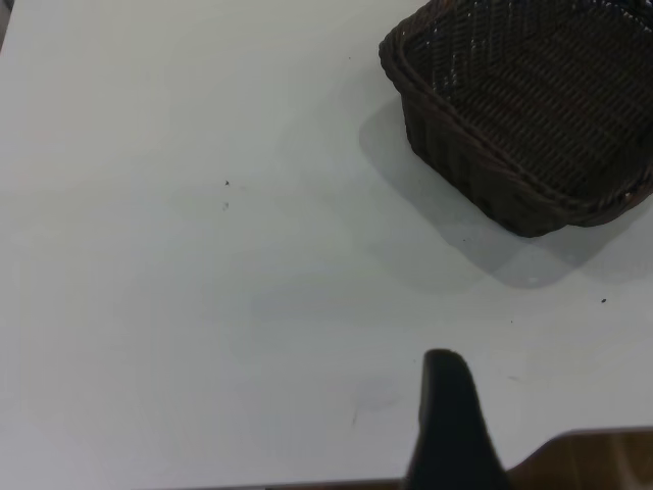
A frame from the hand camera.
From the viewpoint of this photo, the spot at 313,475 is 40.1 cm away.
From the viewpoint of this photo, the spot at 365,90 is 53.9 cm away.
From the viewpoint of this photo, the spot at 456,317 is 44.6 cm away.
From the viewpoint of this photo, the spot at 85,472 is 40.5 cm away.
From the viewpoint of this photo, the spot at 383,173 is 50.2 cm away.
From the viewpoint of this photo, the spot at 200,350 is 43.9 cm away.
